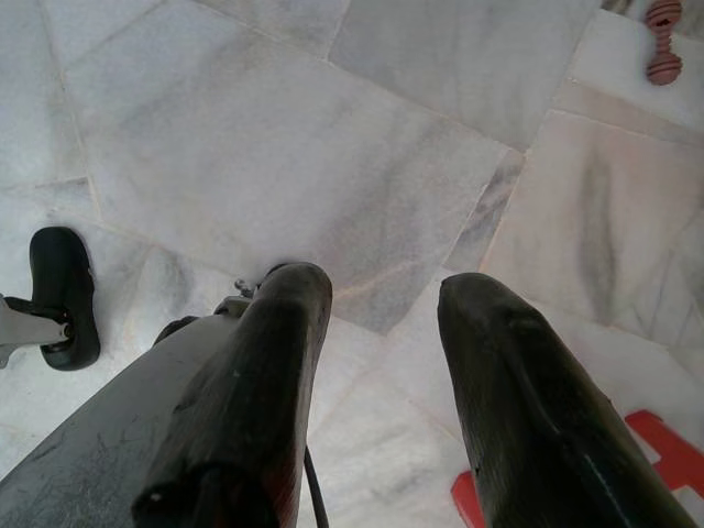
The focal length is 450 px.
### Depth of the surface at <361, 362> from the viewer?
66.3 centimeters.

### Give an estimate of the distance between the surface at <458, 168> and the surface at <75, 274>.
55.6 centimeters.

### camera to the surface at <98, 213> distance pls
62.0 centimeters.

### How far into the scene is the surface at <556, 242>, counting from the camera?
66.9 centimeters.

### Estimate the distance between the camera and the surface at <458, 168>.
64.6 centimeters.

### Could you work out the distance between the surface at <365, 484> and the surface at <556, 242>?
47.1 centimeters.

